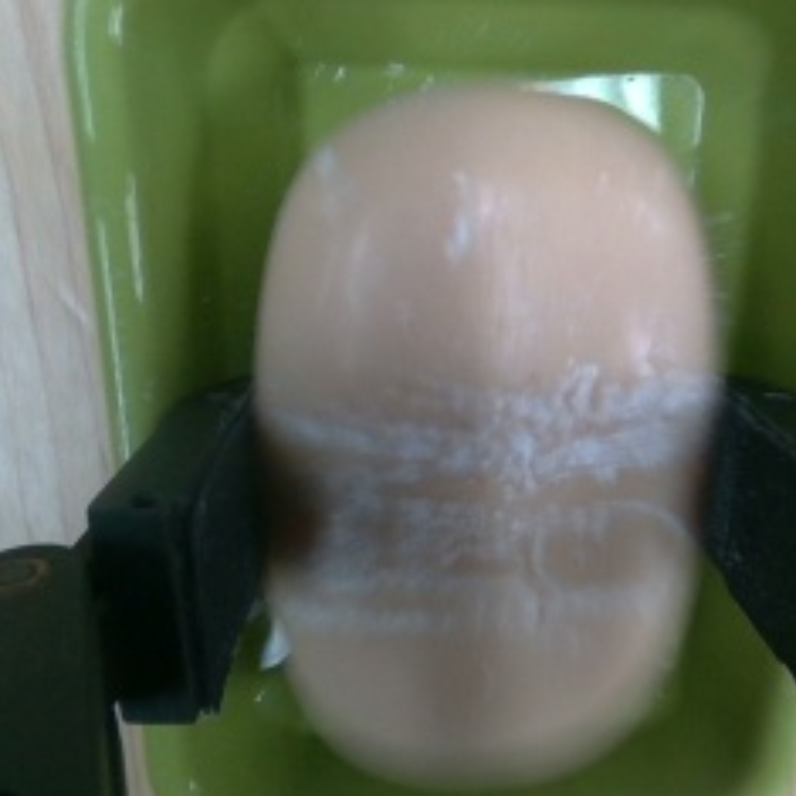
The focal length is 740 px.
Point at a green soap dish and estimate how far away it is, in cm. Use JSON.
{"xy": [784, 89], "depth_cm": 8.7}
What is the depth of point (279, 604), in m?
0.080
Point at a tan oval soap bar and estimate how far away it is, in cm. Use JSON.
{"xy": [486, 381], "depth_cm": 6.8}
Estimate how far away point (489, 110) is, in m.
0.067
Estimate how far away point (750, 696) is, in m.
0.101
